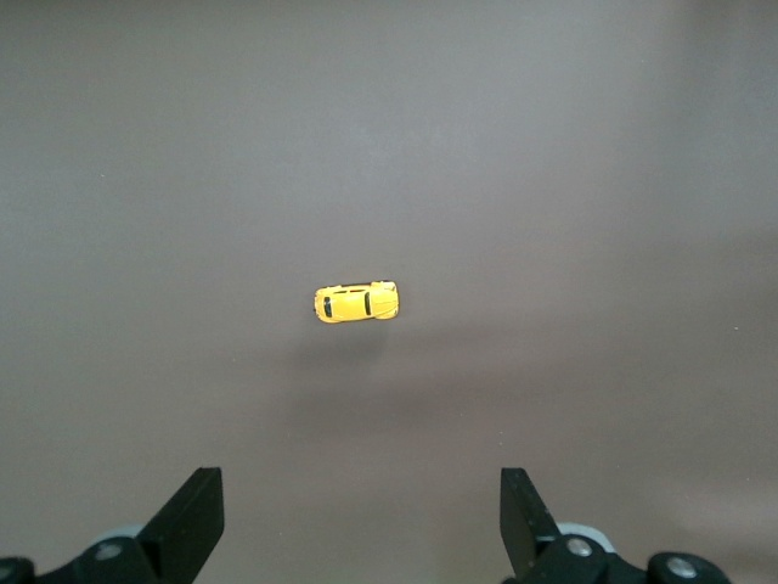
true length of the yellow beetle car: 10.7 centimeters.
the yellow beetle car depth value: 57.8 centimeters.
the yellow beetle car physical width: 4.4 centimeters.
